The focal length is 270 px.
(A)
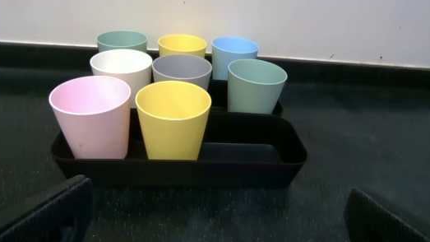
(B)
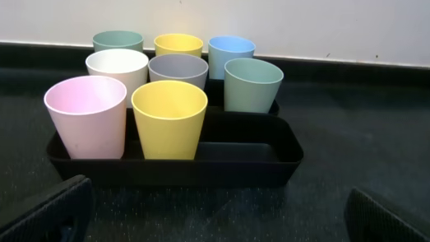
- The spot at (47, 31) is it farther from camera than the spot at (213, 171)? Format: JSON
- {"value": true}
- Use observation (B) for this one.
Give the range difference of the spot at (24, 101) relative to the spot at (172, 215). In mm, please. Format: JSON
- {"value_mm": 140}
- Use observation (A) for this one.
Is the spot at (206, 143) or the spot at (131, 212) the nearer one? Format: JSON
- {"value": "spot at (131, 212)"}
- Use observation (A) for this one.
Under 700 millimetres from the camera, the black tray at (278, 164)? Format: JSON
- {"value": true}
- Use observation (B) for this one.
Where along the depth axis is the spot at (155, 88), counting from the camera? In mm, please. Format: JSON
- {"value_mm": 303}
